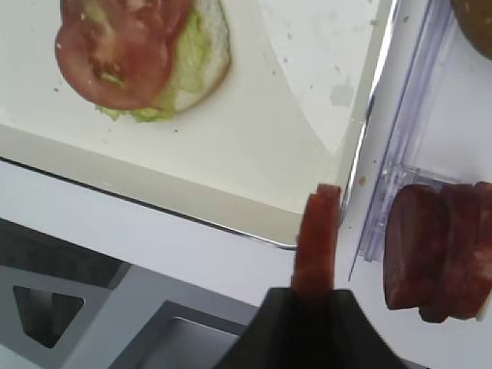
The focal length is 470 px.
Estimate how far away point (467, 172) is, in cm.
23.1
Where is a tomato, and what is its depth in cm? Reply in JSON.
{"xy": [123, 24], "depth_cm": 22.0}
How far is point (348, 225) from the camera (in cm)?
25.8
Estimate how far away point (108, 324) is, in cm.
51.1
